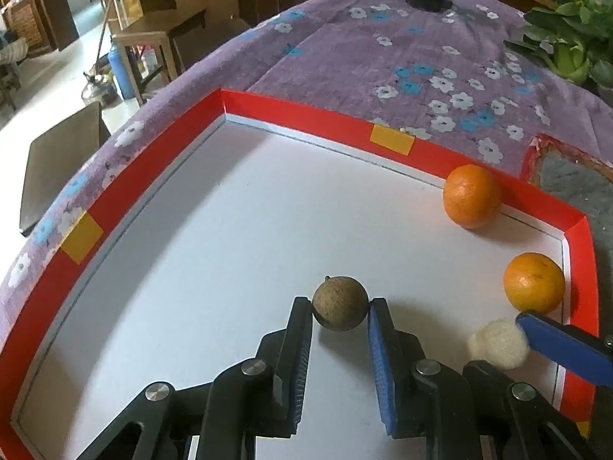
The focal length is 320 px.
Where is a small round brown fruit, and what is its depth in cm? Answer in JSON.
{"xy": [340, 302], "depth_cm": 11.1}
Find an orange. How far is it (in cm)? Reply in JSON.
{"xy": [534, 282], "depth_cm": 12.6}
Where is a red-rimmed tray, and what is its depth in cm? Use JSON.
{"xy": [322, 119], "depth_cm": 18.6}
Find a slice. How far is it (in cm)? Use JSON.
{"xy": [498, 343], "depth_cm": 11.8}
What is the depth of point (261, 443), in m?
0.10
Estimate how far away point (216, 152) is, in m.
0.19
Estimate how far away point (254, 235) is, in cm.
15.9
